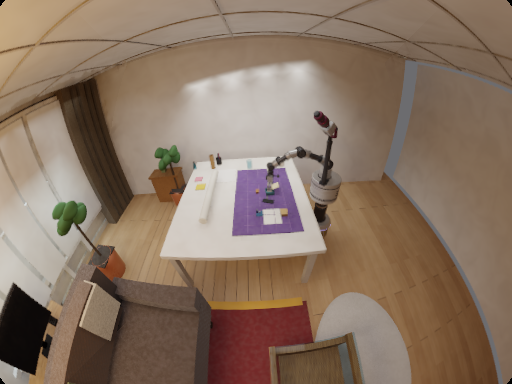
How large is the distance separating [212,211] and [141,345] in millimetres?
1573

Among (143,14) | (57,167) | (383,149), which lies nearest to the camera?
(143,14)

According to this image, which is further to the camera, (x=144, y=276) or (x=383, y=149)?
(x=383, y=149)

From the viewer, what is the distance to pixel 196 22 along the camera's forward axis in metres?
1.184

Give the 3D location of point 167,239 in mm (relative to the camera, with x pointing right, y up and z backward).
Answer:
(-900, -483, -1755)

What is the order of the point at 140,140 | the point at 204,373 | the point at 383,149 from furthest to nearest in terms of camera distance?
1. the point at 383,149
2. the point at 140,140
3. the point at 204,373

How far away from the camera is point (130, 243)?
2.592 metres

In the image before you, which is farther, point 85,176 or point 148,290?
point 85,176

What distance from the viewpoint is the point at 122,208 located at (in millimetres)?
3152

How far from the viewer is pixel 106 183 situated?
272.7cm

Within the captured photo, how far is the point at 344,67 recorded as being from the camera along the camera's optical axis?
7.702 ft

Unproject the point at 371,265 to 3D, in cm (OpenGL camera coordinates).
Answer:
(156.2, -99.4, -211.7)

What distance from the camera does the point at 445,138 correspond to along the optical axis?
6.661 ft

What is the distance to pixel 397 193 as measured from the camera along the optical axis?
3.282m

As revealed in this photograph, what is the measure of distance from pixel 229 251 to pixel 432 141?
388.1 cm

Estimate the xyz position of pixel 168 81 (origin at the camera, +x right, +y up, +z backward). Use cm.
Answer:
(-136.9, 172.8, -241.6)

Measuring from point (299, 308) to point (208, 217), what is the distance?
4.688ft

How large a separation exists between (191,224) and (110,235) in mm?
2173

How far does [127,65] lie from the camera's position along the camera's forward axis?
6.979 feet

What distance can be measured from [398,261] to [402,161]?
2462 mm

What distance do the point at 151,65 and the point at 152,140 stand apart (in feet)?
4.384

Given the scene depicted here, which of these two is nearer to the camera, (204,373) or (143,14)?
(143,14)

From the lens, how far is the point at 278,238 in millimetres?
1734
